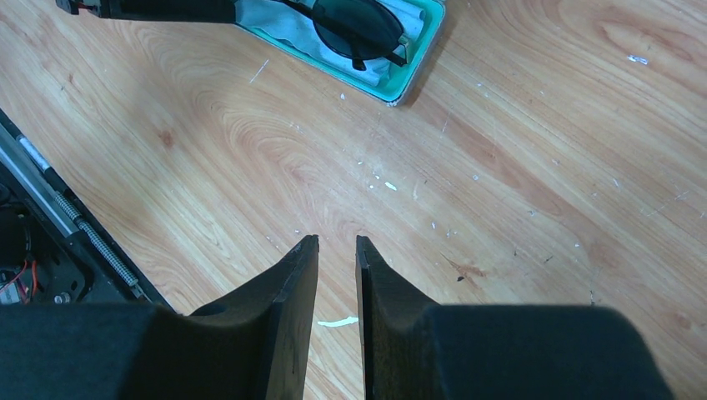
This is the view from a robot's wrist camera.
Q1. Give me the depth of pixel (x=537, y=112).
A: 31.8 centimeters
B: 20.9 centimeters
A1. B

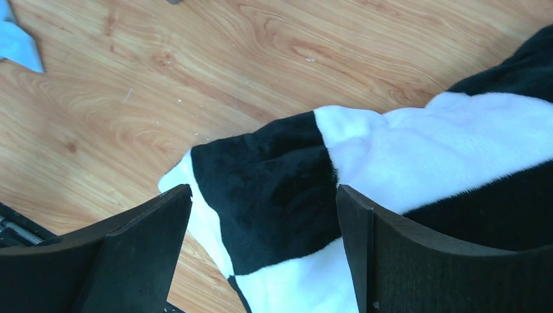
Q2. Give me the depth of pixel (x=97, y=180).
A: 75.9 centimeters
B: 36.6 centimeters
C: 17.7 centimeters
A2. B

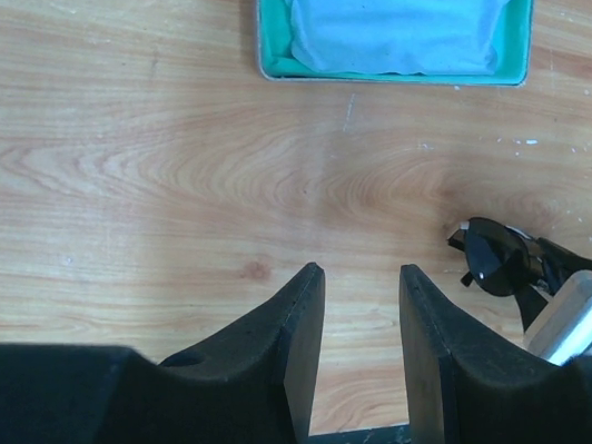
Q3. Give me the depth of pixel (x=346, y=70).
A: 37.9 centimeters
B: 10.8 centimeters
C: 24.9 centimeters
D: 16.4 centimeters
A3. C

